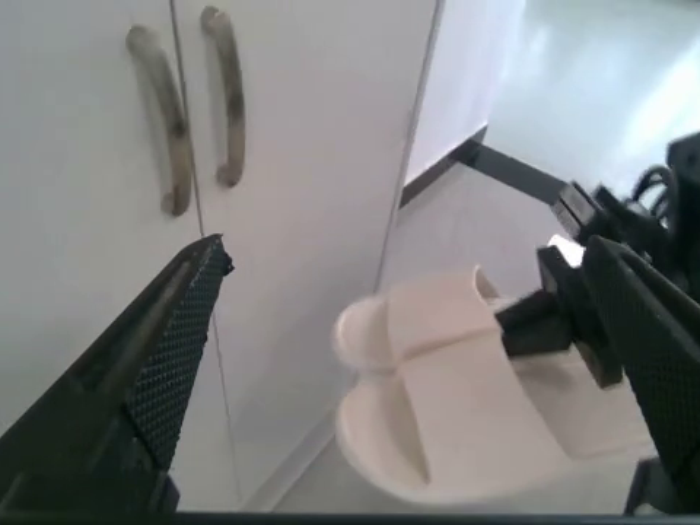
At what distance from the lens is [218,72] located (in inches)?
12.34

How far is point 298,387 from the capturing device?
2.099ft

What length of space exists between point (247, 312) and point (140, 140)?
207 mm

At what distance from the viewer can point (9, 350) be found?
0.268 metres

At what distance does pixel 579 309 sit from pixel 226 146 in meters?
0.262

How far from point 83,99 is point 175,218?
0.098 meters

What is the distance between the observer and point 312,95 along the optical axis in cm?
39.8

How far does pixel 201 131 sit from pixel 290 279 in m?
0.208

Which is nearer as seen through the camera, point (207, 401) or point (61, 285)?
point (61, 285)

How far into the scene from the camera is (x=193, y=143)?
0.313 meters

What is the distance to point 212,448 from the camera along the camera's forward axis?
20.24 inches

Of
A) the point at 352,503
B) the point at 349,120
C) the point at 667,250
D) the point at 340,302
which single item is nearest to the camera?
the point at 667,250

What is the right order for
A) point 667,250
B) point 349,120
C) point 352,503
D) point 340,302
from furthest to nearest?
point 352,503 > point 340,302 > point 349,120 > point 667,250

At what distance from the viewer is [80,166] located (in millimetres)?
259

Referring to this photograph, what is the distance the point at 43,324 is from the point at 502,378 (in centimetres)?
28.1

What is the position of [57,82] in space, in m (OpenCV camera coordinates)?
(-0.140, -0.086, 0.233)

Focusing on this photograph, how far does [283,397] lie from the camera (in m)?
0.615

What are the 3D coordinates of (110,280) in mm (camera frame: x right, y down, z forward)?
(-151, 12, 305)

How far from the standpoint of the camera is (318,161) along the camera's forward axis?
44.4 cm

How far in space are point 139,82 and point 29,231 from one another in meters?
0.098

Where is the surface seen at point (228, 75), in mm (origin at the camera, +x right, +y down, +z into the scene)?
(-76, -118, 302)

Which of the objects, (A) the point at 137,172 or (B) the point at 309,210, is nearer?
(A) the point at 137,172

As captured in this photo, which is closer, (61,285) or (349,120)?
(61,285)
